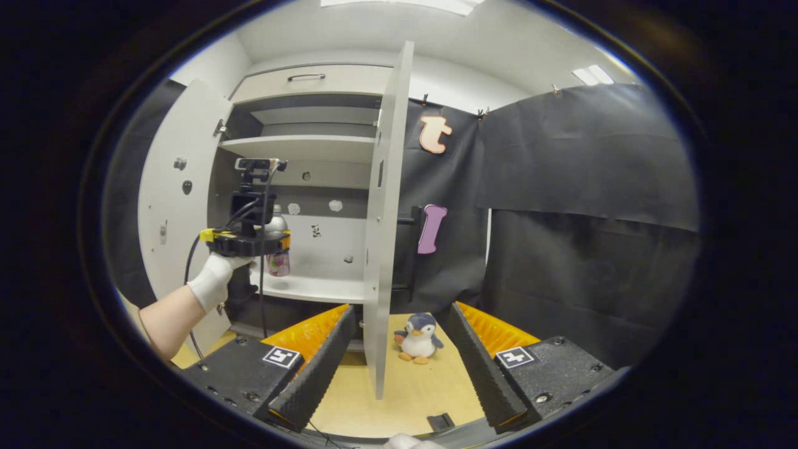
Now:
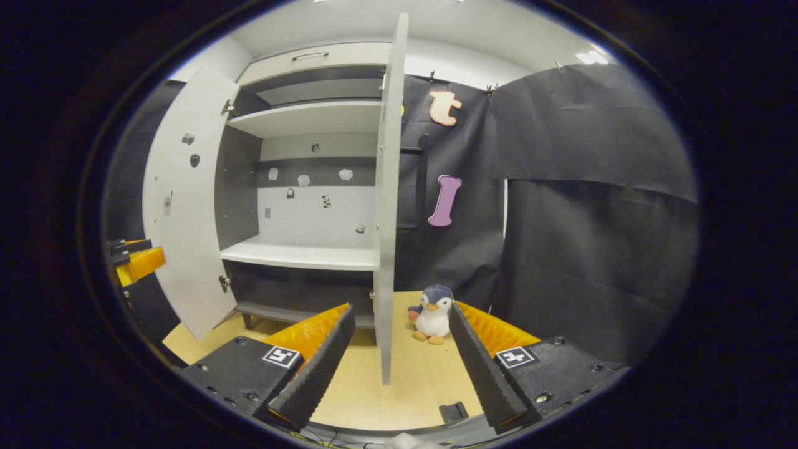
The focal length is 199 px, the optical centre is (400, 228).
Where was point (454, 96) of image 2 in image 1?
[445, 121]
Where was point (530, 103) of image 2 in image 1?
[520, 131]
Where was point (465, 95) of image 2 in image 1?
[456, 120]
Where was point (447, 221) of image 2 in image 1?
[432, 248]
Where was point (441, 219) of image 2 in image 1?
[425, 247]
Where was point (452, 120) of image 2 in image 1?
[442, 147]
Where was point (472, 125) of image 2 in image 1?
[461, 152]
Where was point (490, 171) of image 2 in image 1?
[475, 199]
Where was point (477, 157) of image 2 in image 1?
[464, 186]
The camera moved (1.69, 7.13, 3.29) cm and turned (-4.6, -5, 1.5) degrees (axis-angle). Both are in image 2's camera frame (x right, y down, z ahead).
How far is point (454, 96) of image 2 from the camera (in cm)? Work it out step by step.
In image 1: (445, 121)
Lens distortion: too large to triangulate
Estimated depth: about 88.1 cm
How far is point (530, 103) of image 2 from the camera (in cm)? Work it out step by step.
In image 1: (520, 131)
Lens distortion: too large to triangulate
Estimated depth: about 66.2 cm
